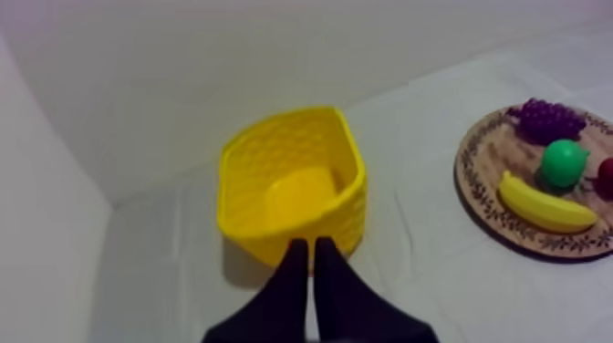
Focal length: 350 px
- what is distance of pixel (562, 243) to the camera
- 348 mm or so.
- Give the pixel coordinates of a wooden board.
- (476, 173)
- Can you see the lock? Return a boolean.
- false
